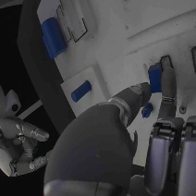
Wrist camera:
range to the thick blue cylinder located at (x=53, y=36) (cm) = 24
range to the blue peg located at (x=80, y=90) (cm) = 23
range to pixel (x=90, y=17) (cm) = 18
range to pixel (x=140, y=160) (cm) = 26
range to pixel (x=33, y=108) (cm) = 151
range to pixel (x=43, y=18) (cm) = 29
